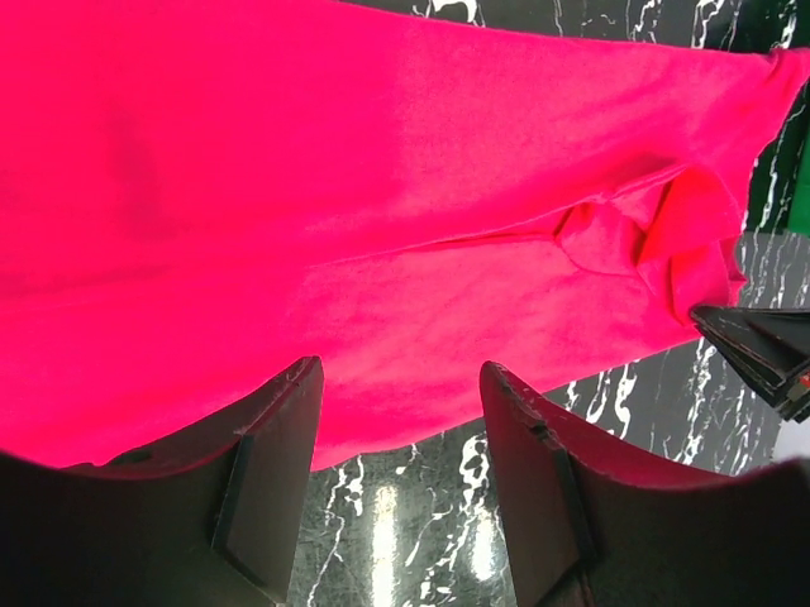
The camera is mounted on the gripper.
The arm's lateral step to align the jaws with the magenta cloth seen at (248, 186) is 7 cm to the left.
